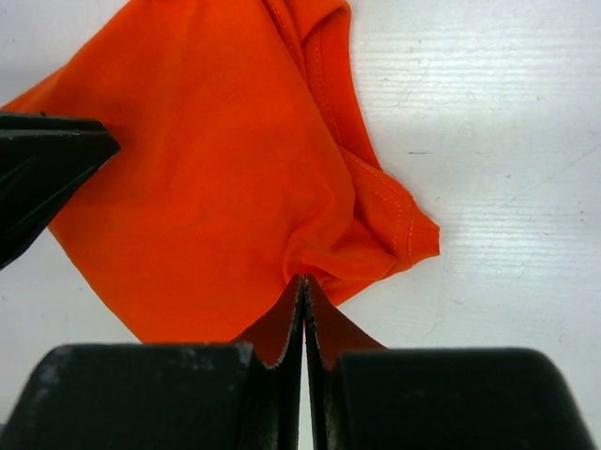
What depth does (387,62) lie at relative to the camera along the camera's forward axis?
202mm

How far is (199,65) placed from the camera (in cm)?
19.6

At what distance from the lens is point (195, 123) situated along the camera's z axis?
202 millimetres

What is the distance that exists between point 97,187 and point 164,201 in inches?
1.72

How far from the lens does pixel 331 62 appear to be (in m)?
0.207

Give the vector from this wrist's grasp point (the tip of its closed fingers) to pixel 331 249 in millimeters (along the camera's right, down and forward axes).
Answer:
(14, -7, 57)

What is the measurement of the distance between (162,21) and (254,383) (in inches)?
8.58

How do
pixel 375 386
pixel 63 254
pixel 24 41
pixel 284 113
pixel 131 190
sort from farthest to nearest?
1. pixel 63 254
2. pixel 24 41
3. pixel 131 190
4. pixel 284 113
5. pixel 375 386

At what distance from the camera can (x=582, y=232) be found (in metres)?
0.204

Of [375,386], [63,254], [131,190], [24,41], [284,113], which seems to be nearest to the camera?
[375,386]

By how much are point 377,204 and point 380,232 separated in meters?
0.016

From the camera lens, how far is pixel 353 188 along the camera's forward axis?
0.199 m

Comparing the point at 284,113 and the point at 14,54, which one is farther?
the point at 14,54

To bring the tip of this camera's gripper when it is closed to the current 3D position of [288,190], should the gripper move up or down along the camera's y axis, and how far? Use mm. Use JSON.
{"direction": "up", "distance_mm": 40}

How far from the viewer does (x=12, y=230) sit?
168mm

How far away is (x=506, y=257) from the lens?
0.217 m

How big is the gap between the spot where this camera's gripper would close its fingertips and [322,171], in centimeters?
6.6

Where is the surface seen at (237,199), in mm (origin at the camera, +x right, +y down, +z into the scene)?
(-40, -18, 209)

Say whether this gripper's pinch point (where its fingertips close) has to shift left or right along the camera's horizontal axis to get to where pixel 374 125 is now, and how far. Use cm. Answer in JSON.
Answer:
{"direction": "right", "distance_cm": 4.0}

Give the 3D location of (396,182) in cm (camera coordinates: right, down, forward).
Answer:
(5.1, -2.8, 21.1)

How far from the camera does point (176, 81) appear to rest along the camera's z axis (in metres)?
0.200

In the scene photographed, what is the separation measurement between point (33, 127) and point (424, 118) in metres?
0.197

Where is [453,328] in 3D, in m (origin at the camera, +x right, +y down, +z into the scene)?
(0.094, 0.063, 0.238)

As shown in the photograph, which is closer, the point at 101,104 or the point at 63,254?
the point at 101,104

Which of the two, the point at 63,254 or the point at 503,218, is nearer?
the point at 503,218

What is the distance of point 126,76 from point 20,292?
0.230 m

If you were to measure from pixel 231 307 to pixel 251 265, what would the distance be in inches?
1.32
